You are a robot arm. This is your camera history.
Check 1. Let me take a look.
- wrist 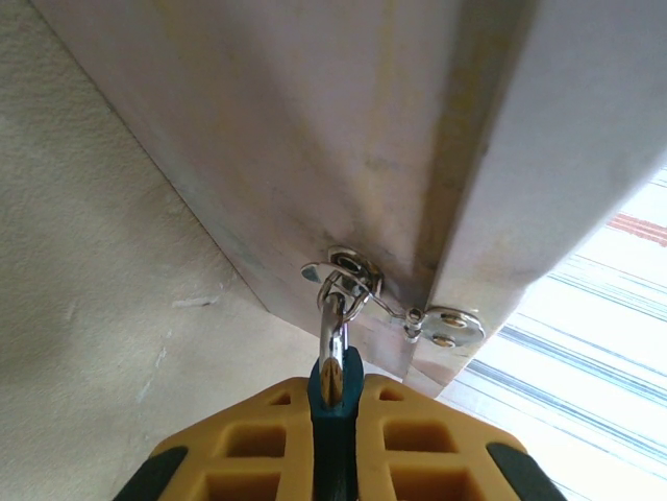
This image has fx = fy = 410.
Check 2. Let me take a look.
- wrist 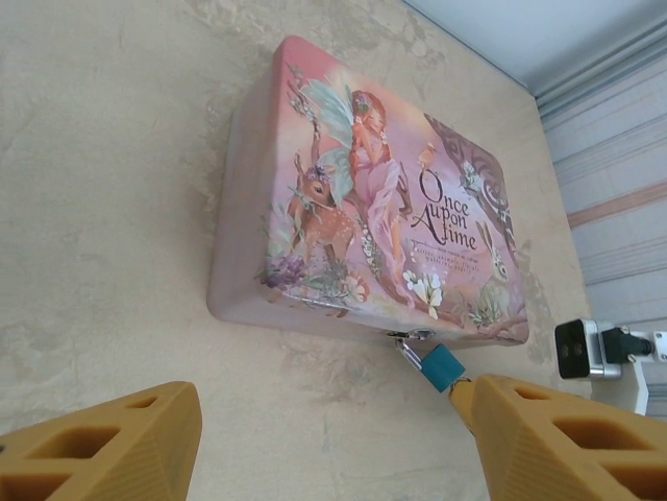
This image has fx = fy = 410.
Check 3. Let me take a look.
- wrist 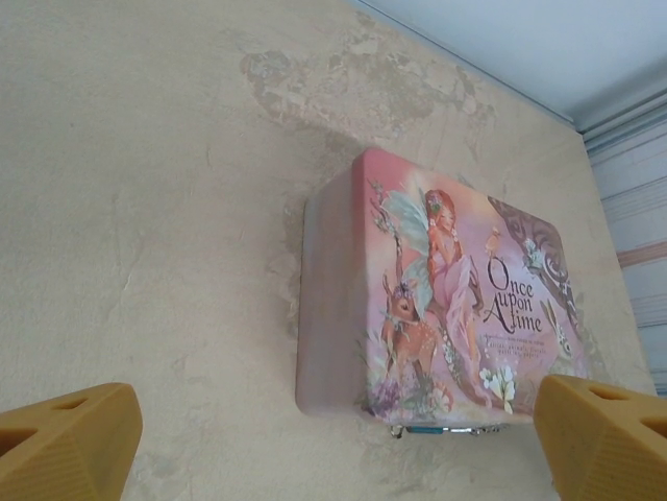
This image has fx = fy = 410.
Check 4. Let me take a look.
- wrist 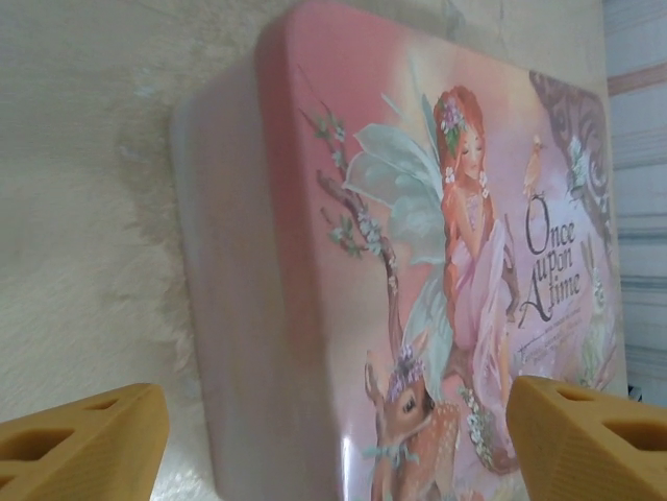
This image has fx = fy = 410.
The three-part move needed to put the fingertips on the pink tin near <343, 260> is 0.003m to the right, 0.024m up and 0.022m forward.
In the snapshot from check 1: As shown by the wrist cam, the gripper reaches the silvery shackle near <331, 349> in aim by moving up.
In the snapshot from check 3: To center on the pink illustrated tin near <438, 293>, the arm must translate right.
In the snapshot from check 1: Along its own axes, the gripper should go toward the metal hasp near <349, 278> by 0.003m to the right and 0.031m up.
